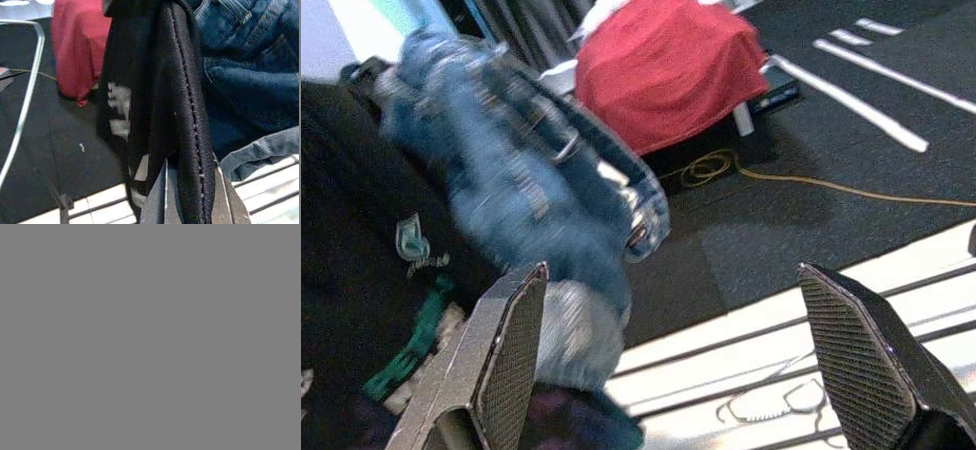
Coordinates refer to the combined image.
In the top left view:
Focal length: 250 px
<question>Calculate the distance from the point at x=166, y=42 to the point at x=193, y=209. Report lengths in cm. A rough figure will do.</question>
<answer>~6 cm</answer>
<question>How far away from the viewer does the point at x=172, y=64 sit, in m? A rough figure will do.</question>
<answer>~0.09 m</answer>
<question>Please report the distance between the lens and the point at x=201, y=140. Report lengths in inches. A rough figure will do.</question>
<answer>~3 in</answer>
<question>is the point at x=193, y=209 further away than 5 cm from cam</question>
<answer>Yes</answer>
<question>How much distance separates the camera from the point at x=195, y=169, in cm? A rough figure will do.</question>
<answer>~7 cm</answer>
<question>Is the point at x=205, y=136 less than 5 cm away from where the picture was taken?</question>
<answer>No</answer>
